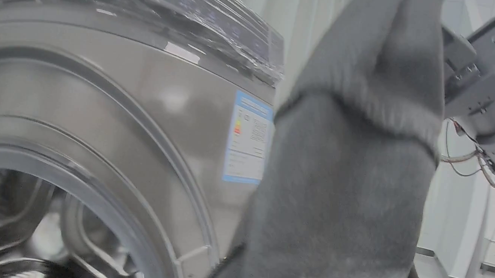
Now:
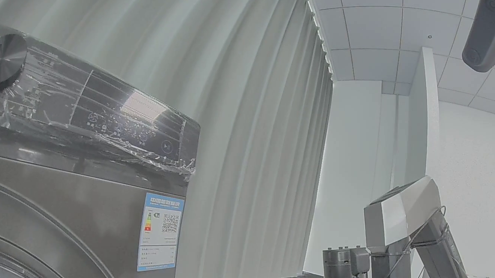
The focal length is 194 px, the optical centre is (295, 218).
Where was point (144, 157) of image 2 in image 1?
[238, 48]
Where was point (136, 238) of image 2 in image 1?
[224, 139]
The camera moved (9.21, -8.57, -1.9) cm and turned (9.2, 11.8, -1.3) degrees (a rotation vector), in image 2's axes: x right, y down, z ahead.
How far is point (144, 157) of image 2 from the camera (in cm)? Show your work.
Same point in image 1: (238, 48)
Lens distortion: too large to triangulate
Estimated depth ≈ 19.7 cm
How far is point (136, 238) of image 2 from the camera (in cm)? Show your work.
Same point in image 1: (224, 139)
Lens distortion: too large to triangulate
Estimated depth ≈ 21.3 cm
